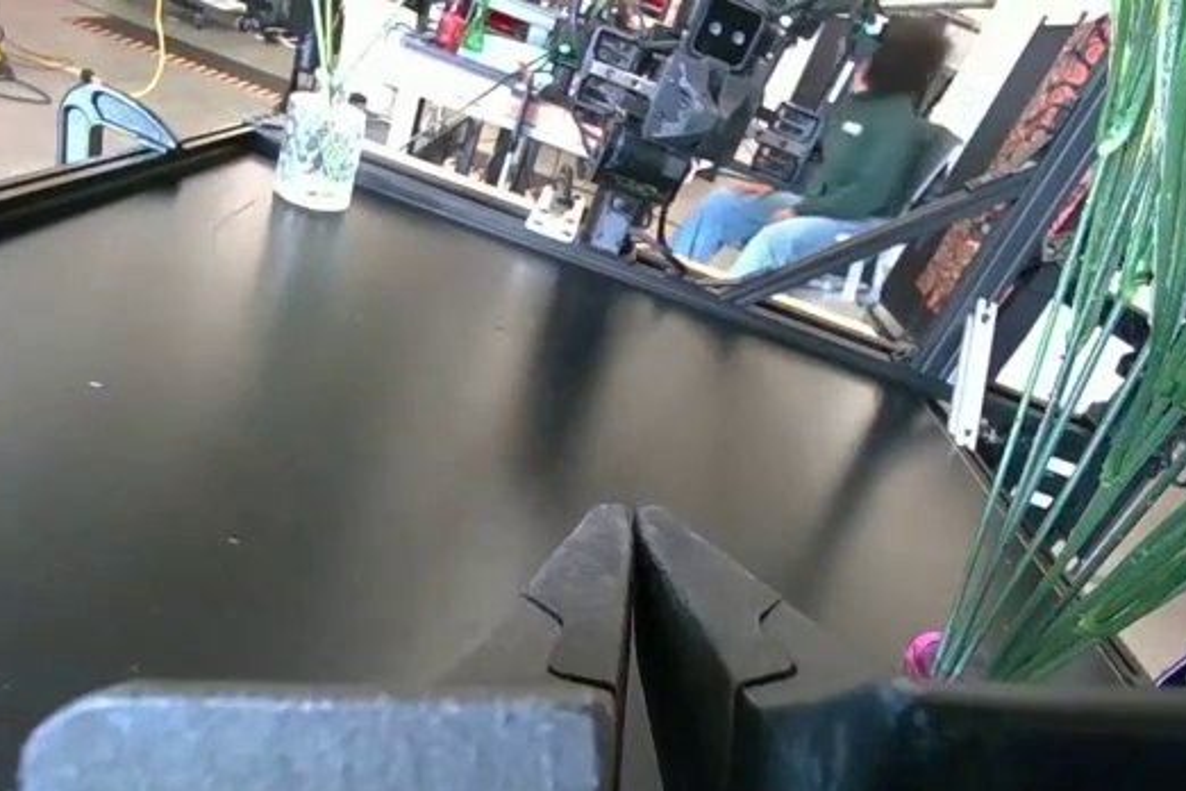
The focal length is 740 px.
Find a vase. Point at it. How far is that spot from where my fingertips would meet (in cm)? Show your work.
Where the fingertips would meet: pixel (636, 544), depth ~ 11.0 cm
Vase: pixel (319, 160), depth ~ 62.7 cm
Ahead = object depth - fingertip depth = 62.7 - 11.0 = 51.7 cm
Right of the fingertips ~ -22.3 cm
Down from the fingertips ~ -23.7 cm
Total distance = sqrt(ahead**2 + right**2 + down**2) = sqrt(51.7**2 + (-22.3)**2 + (-23.7)**2) = 61.1 cm
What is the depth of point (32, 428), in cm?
31.4
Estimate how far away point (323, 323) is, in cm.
47.4
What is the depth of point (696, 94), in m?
0.503
